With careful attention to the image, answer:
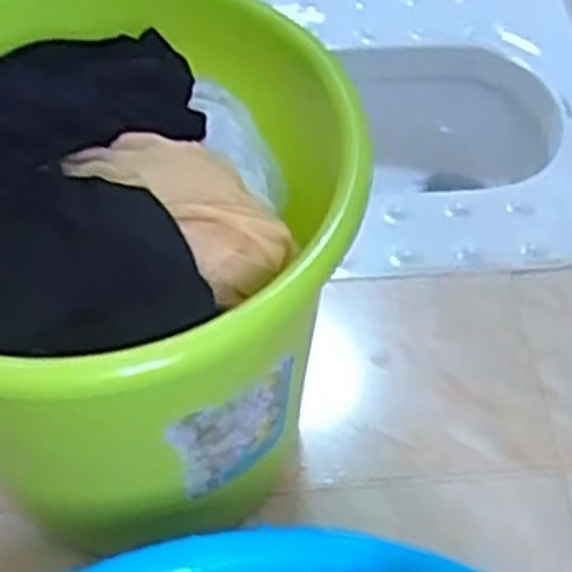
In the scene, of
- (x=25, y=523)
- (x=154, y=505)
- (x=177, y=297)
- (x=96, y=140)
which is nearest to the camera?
(x=177, y=297)

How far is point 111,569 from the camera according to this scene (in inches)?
20.38

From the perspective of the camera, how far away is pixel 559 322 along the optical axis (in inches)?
33.08

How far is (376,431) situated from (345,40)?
51.0cm

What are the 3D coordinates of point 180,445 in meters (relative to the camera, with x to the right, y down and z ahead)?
(-0.062, 0.094, 0.564)

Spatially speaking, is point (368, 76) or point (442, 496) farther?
point (368, 76)

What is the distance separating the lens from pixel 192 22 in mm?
628

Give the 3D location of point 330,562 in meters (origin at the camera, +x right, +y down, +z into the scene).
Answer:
(0.025, 0.153, 0.524)

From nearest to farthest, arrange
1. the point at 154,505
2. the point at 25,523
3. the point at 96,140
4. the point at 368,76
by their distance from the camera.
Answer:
1. the point at 96,140
2. the point at 154,505
3. the point at 25,523
4. the point at 368,76

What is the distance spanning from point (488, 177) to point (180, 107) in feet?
1.96

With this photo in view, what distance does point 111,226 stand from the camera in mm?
516

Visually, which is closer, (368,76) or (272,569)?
(272,569)

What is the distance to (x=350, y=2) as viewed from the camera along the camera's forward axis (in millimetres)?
1108

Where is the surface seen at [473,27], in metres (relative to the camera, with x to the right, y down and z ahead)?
(0.205, -0.280, 1.069)

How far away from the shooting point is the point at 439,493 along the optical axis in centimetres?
73.0

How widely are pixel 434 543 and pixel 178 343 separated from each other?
1.144 feet

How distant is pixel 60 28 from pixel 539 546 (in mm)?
494

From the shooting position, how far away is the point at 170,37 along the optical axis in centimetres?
64.1

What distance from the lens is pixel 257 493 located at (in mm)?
735

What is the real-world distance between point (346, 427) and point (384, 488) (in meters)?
0.06

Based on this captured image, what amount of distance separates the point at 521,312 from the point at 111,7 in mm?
432

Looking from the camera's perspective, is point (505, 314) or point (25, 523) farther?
point (505, 314)

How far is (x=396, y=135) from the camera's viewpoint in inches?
44.60
